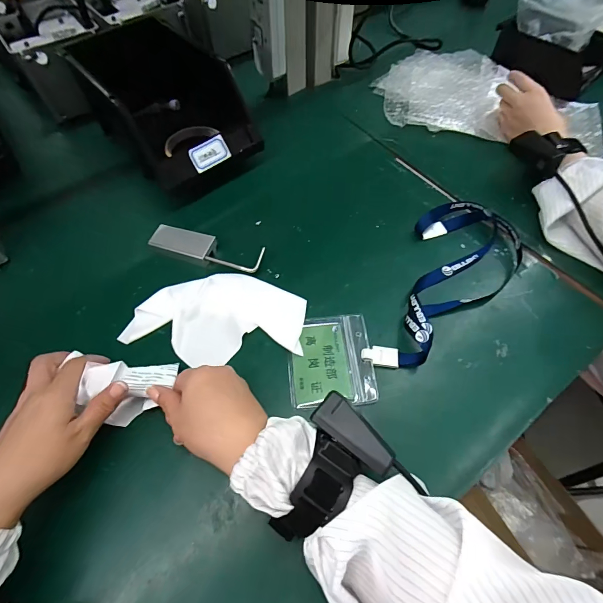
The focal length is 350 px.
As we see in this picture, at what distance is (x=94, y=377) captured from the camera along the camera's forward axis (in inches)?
12.61

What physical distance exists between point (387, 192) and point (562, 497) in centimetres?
72.5

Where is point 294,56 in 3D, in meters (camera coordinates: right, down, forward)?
(-0.011, -0.391, 0.558)

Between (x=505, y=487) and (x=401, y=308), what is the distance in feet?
2.101

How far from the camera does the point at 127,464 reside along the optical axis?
0.323 metres

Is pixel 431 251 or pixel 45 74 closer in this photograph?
pixel 431 251

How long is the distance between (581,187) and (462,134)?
200 mm

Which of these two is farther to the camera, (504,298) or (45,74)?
(45,74)

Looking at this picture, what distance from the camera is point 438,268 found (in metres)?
0.424

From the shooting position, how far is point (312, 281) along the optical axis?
42.7 cm

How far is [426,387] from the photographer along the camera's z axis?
1.174 feet

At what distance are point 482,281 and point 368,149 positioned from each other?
0.880 ft

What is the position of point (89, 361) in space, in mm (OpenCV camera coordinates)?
(-201, 57, 332)

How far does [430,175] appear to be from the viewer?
0.511 m

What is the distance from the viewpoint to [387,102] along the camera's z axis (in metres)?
0.589

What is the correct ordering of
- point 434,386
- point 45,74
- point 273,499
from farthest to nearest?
point 45,74, point 434,386, point 273,499

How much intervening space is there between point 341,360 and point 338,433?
0.106 metres

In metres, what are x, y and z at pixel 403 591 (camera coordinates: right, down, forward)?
(0.062, 0.175, 0.212)

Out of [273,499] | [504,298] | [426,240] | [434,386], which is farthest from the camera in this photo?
[426,240]

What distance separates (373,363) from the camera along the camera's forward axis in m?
0.359

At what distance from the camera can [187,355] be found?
1.220 feet

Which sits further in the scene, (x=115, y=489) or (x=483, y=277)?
(x=483, y=277)

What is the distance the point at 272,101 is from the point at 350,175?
0.727 ft
